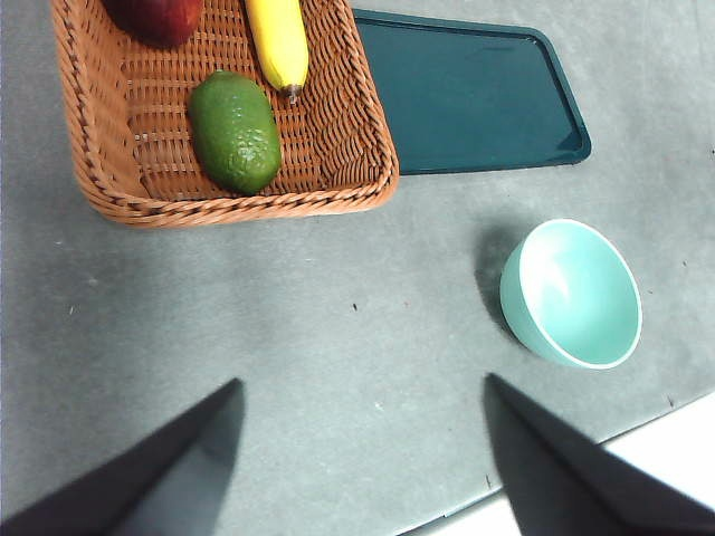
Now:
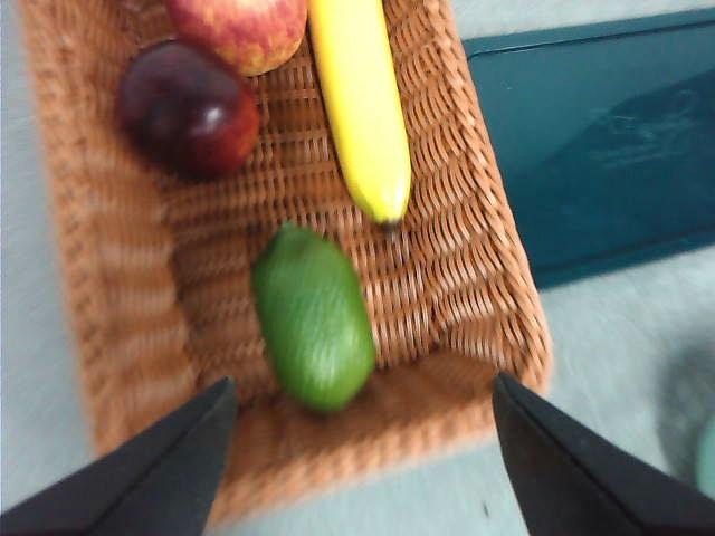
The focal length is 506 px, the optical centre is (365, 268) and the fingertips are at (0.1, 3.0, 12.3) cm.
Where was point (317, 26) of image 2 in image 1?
out of view
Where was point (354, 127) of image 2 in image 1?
[270, 24]
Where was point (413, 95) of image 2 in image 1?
[311, 20]
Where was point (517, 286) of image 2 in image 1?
[378, 126]
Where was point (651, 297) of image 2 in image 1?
[471, 192]
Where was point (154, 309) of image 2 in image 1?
[115, 114]
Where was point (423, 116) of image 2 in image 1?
[318, 31]
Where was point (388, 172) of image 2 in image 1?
[292, 54]
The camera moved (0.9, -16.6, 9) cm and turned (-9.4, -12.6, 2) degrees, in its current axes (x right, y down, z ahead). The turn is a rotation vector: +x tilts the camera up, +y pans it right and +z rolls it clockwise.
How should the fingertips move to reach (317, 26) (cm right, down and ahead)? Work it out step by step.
Same point in image 1: out of view, so can't triangulate
Depth by eye ≈ 26.6 cm
Right of the camera = (x - centre x) × depth / focal length = (317 - 365) × 26.6 / 506 = -2.5 cm
Down from the camera = (y - centre y) × depth / focal length = (26 - 268) × 26.6 / 506 = -12.7 cm
Offset = (right, down, depth) - fingertips = (-2.5, -12.7, 26.6) - (0.1, 3.0, 12.3) = (-2.6, -15.7, 14.3) cm
Would the fingertips close on that exact spot? no
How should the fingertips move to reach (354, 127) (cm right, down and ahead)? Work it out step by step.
Same point in image 1: (270, 24)
Lens distortion: small
Corrected for the turn = (270, 24) rotated by (9.4, 12.6, -2) degrees = (368, -80)
Disparity in y = -80 - 127 = -207 px
Pixels from centre = -80 - 268 = -348 px
Depth = (focal length × move down - pixels from centre × move ahead) / disparity = (506 × (-16.6) - (-348) × 9) / (-207) = (-8399.6 - (-3132)) / (-207) = -5267.6 / (-207) = 25.4 cm
Right of the camera = (x - centre x) × depth / focal length = (354 - 365) × 25.4 / 506 = -0.6 cm
Down from the camera = (y - centre y) × depth / focal length = (127 - 268) × 25.4 / 506 = -7.1 cm
Offset = (right, down, depth) - fingertips = (-0.6, -7.1, 25.4) - (0.1, 3.0, 12.3) = (-0.7, -10.1, 13.1) cm
Would the fingertips close on that exact spot? no
